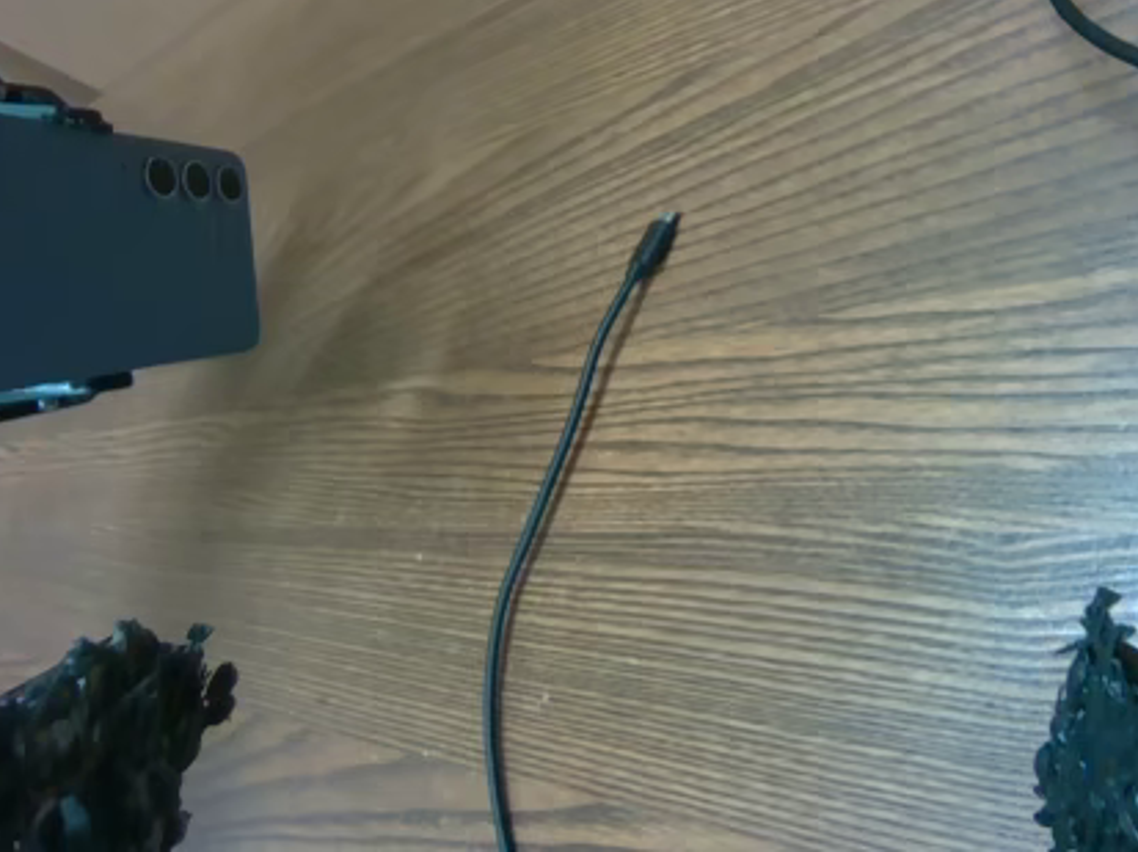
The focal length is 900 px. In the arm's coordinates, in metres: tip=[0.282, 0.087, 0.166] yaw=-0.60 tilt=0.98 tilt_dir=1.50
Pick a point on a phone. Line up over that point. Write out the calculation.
Phone: pixel (9, 249)
Spot straight below the gripper: (1049, 693)
Error right in the picture ≈ -0.217 m
Error up in the picture ≈ 0.116 m
Picture right, in the arm's axes = (cos(yaw), sin(yaw)) = (cos(-0.60), sin(-0.60)) = (0.825, -0.565)
Picture up, in the arm's axes = (-sin(yaw), cos(yaw)) = (0.565, 0.825)
Move = error right × picture right + error up × picture up = -0.217 × (0.825, -0.565) + 0.116 × (0.565, 0.825) = (-0.113, 0.218) m
Goal = tip + move = (0.282, 0.087) + (-0.113, 0.218) = (0.169, 0.305) m
Length of the move = √((-0.113)² + 0.218²) = 0.246 m
Lined up before the move (within 0.02 m)? 0.246 ≥ 0.02, so no
